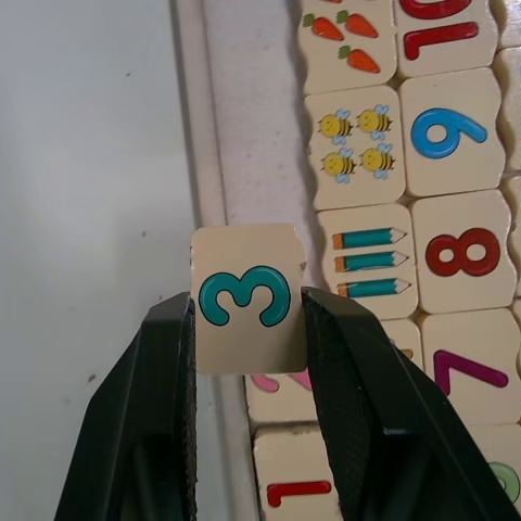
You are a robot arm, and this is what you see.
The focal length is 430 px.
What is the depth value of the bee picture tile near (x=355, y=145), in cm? 13.0
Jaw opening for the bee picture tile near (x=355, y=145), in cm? 2.8
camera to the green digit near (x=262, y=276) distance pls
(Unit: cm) 9.7
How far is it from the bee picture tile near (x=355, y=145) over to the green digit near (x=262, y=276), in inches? 2.4
